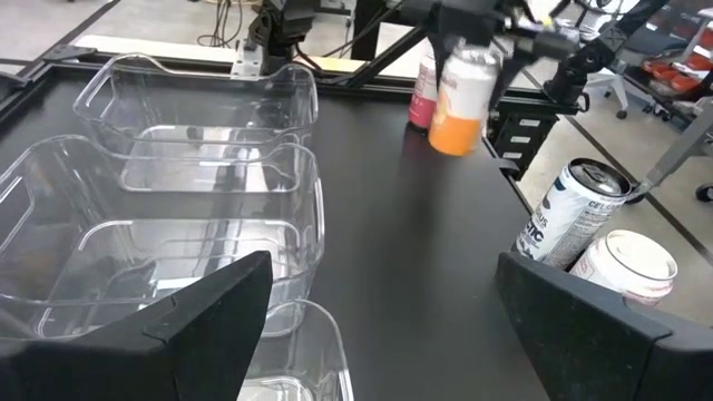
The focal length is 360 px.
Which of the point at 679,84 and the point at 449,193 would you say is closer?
the point at 449,193

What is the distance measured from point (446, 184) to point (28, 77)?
68.7 cm

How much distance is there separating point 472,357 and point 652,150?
131.55 inches

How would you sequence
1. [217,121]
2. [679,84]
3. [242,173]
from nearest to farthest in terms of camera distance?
[242,173]
[217,121]
[679,84]

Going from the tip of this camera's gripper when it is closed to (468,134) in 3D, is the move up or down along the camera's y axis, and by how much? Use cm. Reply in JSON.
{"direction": "up", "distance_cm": 10.4}

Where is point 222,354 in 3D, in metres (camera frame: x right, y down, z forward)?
(-0.029, 0.032, 0.076)

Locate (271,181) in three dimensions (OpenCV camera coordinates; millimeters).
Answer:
(-118, -32, 485)

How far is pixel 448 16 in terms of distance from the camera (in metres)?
0.333

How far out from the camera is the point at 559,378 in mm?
82

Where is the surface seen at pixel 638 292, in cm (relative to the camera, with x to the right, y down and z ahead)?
(22.4, 7.0, 28.6)

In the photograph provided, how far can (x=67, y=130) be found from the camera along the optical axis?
52.3cm

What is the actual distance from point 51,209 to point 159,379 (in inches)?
15.39

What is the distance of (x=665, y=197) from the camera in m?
2.355

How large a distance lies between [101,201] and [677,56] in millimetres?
4022

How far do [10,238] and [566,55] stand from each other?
512 millimetres

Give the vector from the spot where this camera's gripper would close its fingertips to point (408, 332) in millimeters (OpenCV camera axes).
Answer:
(38, 107, 245)

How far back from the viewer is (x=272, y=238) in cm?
41.3

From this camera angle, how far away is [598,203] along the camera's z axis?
12.63 inches

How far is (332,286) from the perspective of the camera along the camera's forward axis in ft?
1.243

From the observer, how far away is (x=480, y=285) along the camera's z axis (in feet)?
1.337

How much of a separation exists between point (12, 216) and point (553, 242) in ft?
1.607

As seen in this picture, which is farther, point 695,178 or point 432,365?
point 695,178

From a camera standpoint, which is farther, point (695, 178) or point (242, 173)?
point (695, 178)

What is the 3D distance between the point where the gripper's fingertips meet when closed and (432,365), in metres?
0.265

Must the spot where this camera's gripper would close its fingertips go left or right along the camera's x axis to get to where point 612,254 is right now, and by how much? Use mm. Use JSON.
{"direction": "right", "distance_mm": 194}

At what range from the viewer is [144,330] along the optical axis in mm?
61

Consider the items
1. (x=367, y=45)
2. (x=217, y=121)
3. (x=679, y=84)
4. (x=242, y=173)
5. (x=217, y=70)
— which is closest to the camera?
(x=242, y=173)
